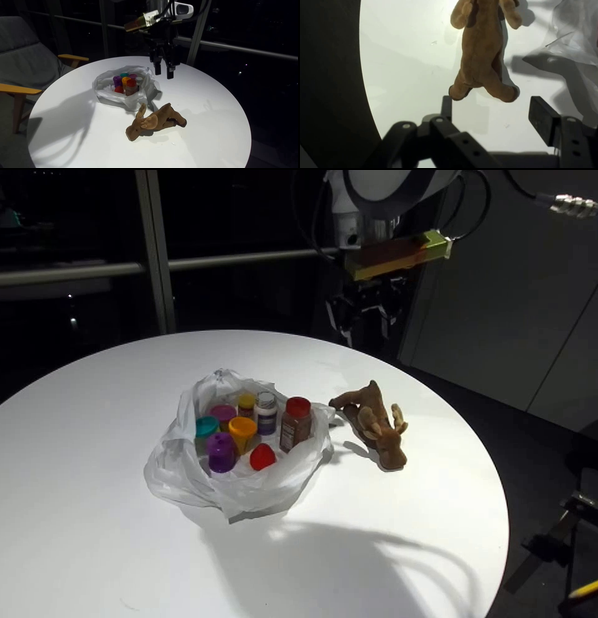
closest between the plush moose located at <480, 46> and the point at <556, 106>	the plush moose located at <480, 46>
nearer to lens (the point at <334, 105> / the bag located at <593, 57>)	the bag located at <593, 57>
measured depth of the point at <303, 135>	180.9 centimetres
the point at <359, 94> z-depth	146.9 centimetres
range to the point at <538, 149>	38.4 centimetres
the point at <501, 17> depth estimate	32.0 centimetres
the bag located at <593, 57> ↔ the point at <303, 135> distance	217.0 centimetres
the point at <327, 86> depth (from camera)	152.8 centimetres
